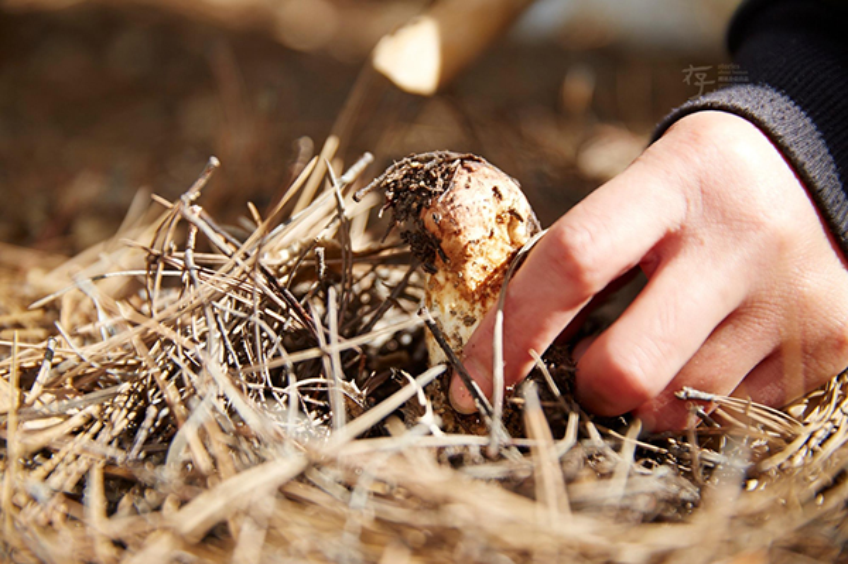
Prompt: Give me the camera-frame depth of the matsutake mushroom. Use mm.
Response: The depth is 165 mm.

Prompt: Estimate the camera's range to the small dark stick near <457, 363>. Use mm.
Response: The camera is 162 mm from the small dark stick near <457, 363>.

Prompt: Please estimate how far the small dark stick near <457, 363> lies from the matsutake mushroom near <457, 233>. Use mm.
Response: Roughly 33 mm.

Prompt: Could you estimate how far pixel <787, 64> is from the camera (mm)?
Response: Approximately 198 mm.

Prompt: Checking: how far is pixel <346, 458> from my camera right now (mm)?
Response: Pixel <346, 458> sits about 135 mm away.

